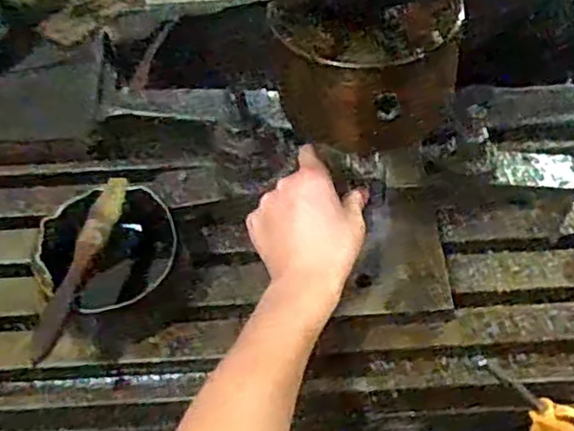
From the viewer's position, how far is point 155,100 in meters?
0.65

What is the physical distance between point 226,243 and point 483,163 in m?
0.22

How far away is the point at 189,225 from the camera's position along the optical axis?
1.857 feet

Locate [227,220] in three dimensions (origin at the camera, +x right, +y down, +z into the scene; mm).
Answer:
(-50, 3, 577)

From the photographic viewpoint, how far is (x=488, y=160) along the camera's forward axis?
1.703 ft

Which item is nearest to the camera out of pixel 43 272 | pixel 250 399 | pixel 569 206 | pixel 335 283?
pixel 250 399

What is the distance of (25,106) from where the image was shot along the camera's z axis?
1476mm

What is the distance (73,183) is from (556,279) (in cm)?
43.8

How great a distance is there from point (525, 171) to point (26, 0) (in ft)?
4.18

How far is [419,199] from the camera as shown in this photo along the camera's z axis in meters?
0.54

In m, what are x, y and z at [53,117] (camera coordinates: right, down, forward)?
(-0.507, -0.216, 1.505)

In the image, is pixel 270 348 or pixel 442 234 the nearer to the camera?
pixel 270 348

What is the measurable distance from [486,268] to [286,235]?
170 millimetres

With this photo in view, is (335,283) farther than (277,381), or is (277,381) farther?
(335,283)

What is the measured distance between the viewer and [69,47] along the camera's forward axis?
1.50 meters

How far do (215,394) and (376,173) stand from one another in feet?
0.80

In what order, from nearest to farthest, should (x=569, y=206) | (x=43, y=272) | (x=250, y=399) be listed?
(x=250, y=399) → (x=43, y=272) → (x=569, y=206)

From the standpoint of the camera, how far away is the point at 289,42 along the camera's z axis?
15.77 inches

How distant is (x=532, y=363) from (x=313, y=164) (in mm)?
223

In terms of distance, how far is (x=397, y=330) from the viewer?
50.1 centimetres

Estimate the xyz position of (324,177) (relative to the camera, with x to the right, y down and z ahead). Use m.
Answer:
(0.027, -0.028, 0.474)

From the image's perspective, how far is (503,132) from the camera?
605 millimetres

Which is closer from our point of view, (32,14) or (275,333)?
(275,333)
